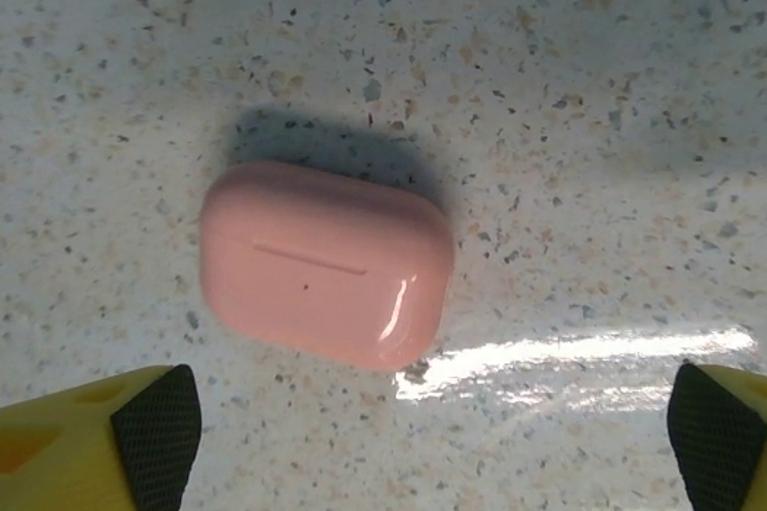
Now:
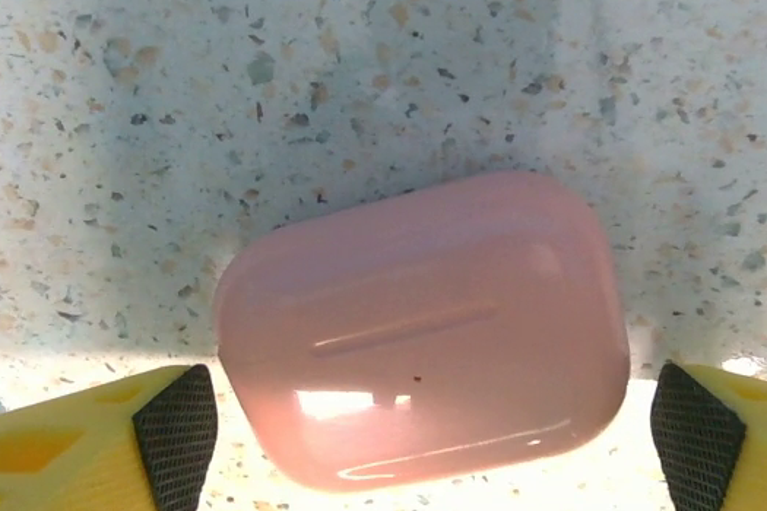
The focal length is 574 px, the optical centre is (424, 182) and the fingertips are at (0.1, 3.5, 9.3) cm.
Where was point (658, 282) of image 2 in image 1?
[654, 244]
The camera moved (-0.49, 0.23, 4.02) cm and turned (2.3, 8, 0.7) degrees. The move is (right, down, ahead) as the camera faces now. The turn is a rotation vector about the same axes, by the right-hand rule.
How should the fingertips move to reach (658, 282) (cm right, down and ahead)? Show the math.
Same point in image 1: (654, 244)
Lens distortion: small
With the camera's turn undone = (654, 244) rotated by (-2.3, -8, -0.7) degrees = (567, 262)
Disparity in x = 567 - 658 = -91 px
Pixels from centre = 567 - 424 = 143 px
Depth = (focal length * move right - pixels from centre * move ahead) / disparity = (574 * (-0.49) - 143 * 4.02) / (-91) = (-281.26 - 574.86) / (-91) = -856.12 / (-91) = 9.4 cm
Right of the camera = (x - centre x) * depth / focal length = (658 - 424) * 9.4 / 574 = 3.8 cm
Down from the camera = (y - centre y) * depth / focal length = (282 - 182) * 9.4 / 574 = 1.6 cm
From the fingertips = (right, down, depth) - fingertips = (3.8, 1.6, 9.4) - (0.1, 3.5, 9.3) = (3.7, -1.9, 0.1) cm
Is that point where the fingertips would close? maybe
